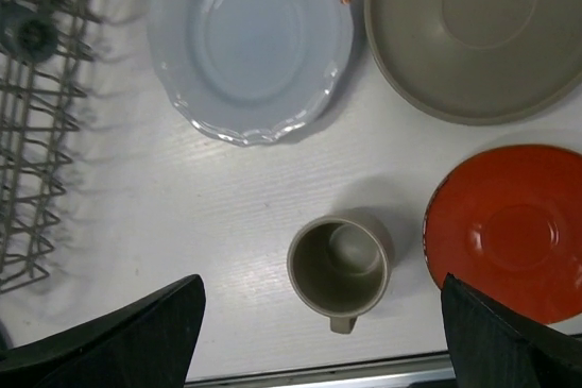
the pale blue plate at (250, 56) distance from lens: 29.0 centimeters
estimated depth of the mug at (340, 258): 30.9 centimeters
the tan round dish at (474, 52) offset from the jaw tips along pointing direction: 16.8 centimeters
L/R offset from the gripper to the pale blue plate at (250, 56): left 5.6 centimeters
